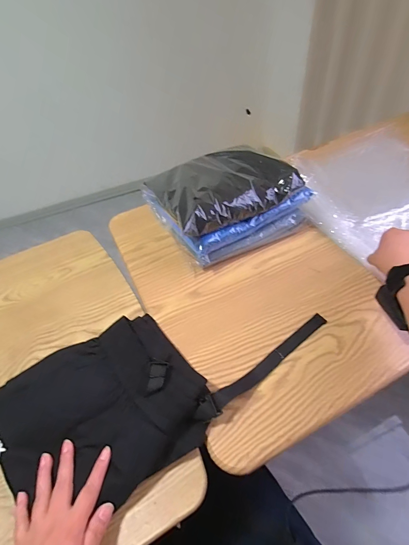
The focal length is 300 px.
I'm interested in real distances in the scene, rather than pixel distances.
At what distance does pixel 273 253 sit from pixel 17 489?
1.720ft

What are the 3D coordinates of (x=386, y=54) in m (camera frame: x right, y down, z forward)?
(0.664, -0.794, 1.087)

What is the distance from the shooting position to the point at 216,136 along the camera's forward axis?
2233mm

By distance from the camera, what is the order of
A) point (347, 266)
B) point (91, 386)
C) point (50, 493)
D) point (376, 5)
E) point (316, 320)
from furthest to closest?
point (376, 5) → point (347, 266) → point (316, 320) → point (91, 386) → point (50, 493)

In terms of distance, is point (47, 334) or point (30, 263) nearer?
point (47, 334)

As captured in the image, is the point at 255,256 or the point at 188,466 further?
the point at 255,256

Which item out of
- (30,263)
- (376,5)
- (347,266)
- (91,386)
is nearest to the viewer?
(91,386)

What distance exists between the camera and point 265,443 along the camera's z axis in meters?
0.377

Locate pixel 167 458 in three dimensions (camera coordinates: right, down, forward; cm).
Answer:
(-4.5, 22.7, 36.4)

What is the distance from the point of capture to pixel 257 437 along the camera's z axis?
382mm

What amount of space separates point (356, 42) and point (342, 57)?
0.078m

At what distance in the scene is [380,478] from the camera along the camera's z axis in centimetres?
86.2

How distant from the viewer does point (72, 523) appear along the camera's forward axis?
310 millimetres

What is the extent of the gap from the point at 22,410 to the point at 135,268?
302 mm

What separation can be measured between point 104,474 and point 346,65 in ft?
5.149

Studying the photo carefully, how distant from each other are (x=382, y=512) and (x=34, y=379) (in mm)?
980

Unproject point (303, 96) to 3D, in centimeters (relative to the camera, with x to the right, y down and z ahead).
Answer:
(48.9, -86.7, 146.5)

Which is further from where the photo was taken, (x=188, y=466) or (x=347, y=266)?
(x=347, y=266)

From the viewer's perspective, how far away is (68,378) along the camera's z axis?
1.362 ft

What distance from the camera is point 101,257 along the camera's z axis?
0.645 meters

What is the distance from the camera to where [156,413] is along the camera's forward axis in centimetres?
37.4

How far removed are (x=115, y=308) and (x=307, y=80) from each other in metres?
1.467

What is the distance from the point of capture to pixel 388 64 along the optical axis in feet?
3.594
